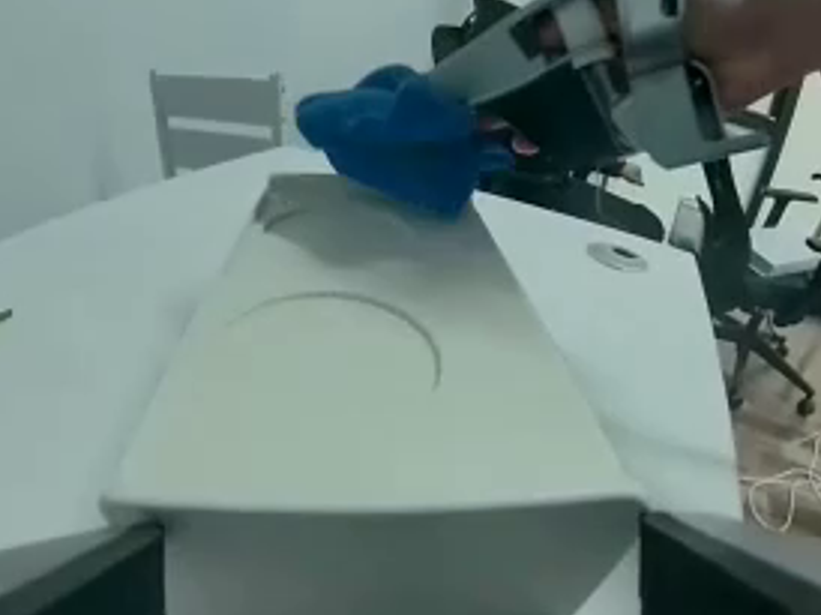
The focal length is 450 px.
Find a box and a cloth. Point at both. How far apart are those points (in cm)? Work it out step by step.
Box: pixel (379, 403), depth ≈ 13.1 cm
Cloth: pixel (400, 139), depth ≈ 23.1 cm
Gap in the image plane ≈ 11.5 cm
Depth gap = 23.1 - 13.1 = 10.0 cm
Distance = sqrt(gap in the image plane^2 + depth gap^2) = sqrt(11.5^2 + 10.0^2) = 15.2 cm
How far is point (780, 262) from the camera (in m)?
1.307
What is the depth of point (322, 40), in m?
1.610
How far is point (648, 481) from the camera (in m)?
0.205
